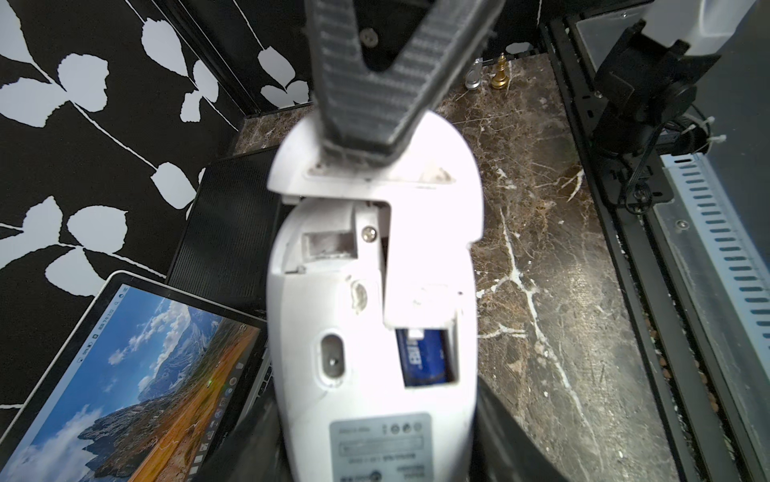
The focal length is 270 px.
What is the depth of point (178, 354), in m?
0.330
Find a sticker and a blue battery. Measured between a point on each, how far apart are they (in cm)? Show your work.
Sticker: at (383, 447), depth: about 7.0 cm
Blue battery: at (423, 364), depth: about 7.1 cm
Offset in the image plane: about 2.2 cm
Depth offset = 7.1 - 7.0 = 0.1 cm
Straight-line distance = sqrt(offset in the image plane^2 + depth offset^2) = sqrt(2.2^2 + 0.1^2) = 2.2 cm
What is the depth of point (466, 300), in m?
0.070
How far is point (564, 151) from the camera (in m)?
0.420
